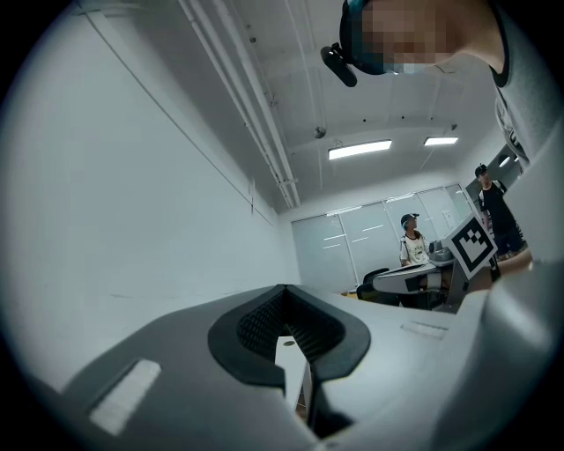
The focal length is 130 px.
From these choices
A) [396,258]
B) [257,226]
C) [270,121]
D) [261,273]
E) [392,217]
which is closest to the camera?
[270,121]

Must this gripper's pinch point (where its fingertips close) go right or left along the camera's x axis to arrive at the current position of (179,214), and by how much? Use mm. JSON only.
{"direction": "left", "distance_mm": 613}

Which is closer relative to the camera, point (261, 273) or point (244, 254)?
point (244, 254)

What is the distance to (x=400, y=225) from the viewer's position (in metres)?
2.176

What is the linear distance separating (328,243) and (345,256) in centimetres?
42.5

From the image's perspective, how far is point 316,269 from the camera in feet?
7.962

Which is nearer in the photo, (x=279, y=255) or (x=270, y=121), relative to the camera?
(x=270, y=121)

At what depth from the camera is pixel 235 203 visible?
4.417ft

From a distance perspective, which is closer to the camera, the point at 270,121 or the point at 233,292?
the point at 233,292

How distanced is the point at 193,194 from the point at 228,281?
2.308 ft

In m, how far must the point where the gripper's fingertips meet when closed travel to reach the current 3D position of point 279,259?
2.352

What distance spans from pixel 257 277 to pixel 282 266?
1078 mm

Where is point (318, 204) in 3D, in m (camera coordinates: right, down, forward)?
(0.783, -0.418, 2.831)

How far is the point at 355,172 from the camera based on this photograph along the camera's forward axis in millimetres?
2812

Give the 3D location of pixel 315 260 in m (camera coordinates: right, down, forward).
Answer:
(0.628, 0.708, 2.497)

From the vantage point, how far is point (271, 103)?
1.368 m

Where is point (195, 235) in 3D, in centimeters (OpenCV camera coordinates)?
(-55.6, 7.5, 75.8)

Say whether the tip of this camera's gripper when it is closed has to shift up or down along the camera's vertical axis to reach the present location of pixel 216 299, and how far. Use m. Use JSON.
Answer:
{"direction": "down", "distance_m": 0.462}

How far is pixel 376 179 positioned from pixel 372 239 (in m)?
1.422

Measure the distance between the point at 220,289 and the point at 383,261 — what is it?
2677mm

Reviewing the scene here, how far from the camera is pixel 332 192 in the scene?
9.278 feet

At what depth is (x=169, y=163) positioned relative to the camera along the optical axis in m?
0.619

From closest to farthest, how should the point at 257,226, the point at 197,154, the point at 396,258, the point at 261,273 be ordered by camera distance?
1. the point at 197,154
2. the point at 261,273
3. the point at 257,226
4. the point at 396,258

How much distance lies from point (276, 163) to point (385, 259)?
2.569m

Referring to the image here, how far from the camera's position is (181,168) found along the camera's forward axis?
70.7cm

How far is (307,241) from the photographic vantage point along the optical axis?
8.694 ft

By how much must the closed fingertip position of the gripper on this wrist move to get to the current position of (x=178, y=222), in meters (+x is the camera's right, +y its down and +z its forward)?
(-0.606, -0.062, 0.543)
